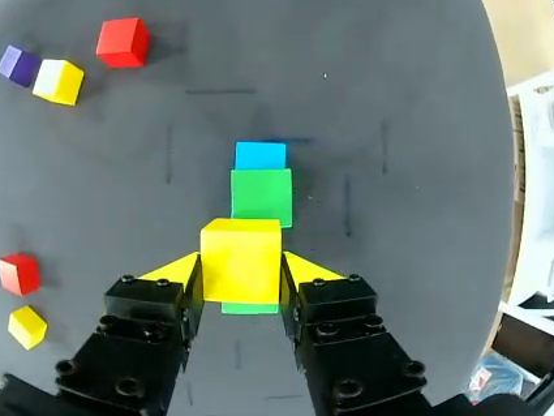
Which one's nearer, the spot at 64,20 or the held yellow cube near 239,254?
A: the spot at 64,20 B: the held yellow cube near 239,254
B
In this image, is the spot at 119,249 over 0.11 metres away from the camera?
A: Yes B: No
A
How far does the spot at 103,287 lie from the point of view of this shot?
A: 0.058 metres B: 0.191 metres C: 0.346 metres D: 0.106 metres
B
